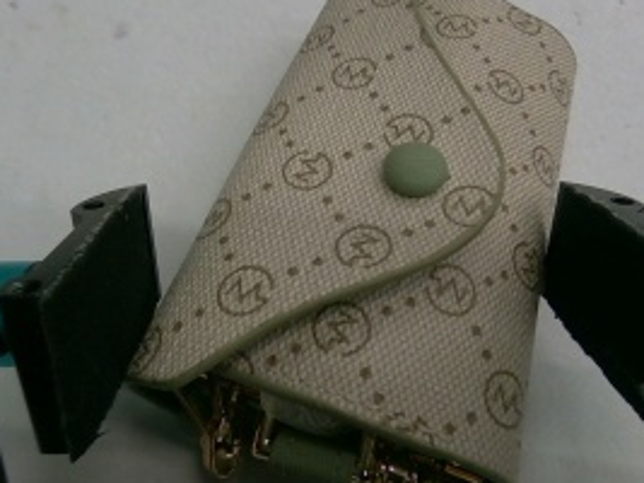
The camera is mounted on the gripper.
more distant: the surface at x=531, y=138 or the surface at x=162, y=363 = The surface at x=531, y=138.
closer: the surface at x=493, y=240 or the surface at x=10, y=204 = The surface at x=493, y=240.
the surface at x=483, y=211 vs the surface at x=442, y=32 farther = The surface at x=442, y=32.
